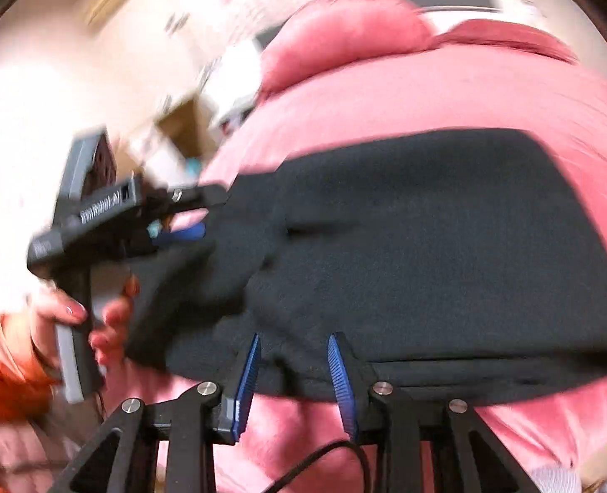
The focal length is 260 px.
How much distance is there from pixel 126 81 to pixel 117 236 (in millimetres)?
2236

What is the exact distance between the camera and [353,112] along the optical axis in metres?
0.492

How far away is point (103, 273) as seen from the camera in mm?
166

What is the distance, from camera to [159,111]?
1722mm

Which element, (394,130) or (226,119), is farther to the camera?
(226,119)

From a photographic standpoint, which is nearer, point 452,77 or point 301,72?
point 452,77

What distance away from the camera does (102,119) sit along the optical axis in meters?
1.386

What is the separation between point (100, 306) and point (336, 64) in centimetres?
120.6

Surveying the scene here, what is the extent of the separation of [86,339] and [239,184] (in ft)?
0.918

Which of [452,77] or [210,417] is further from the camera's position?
[452,77]

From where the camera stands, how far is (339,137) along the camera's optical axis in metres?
0.424

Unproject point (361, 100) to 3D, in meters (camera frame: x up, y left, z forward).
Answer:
(0.353, -0.141, 0.536)

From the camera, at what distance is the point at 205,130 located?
2052 mm

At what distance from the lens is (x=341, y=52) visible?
0.883 metres

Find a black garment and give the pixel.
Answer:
(425,250)

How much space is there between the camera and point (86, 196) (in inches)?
5.51

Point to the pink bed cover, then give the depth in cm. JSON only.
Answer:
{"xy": [425, 100], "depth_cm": 41.0}

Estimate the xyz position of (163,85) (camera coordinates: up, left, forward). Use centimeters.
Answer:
(138.4, 113.9, 160.3)

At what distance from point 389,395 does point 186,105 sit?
7.725 ft
